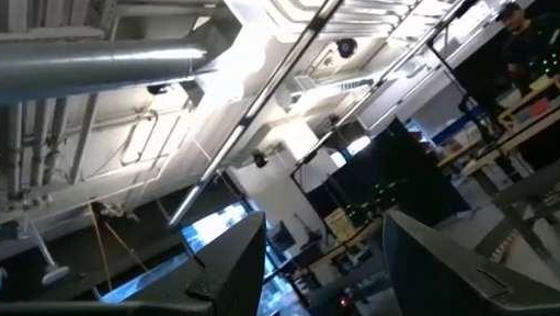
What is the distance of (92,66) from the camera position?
1.99 meters

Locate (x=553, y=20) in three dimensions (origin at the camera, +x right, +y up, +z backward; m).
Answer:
(1.846, 0.927, -2.308)

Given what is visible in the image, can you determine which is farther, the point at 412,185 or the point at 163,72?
the point at 412,185

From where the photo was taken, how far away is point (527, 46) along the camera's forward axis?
2439mm

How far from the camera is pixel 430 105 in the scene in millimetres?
4740

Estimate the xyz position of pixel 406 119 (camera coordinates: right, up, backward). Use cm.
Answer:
(177.8, 54.6, -494.5)

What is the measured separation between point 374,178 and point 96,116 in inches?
123.18

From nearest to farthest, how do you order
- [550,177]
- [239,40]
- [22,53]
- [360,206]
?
1. [22,53]
2. [550,177]
3. [239,40]
4. [360,206]

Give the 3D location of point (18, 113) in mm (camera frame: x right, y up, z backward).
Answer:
(-1598, 269, -2267)

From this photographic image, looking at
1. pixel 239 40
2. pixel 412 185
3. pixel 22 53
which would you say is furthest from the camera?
pixel 412 185

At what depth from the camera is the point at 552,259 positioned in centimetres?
229.3

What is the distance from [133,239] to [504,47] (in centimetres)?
444.8

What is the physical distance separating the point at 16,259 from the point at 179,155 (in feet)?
6.59

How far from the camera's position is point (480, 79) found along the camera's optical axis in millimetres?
2917

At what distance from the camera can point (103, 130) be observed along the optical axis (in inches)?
124.08

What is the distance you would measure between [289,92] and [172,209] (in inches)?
90.73

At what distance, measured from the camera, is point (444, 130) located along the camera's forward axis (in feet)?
15.45

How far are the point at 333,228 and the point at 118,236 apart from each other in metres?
2.75

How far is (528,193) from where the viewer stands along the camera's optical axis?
7.556 feet

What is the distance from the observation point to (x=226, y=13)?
2.69 metres

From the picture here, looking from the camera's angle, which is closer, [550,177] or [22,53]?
[22,53]

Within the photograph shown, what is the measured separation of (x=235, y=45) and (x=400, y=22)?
207.3 centimetres

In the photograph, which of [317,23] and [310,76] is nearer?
[317,23]
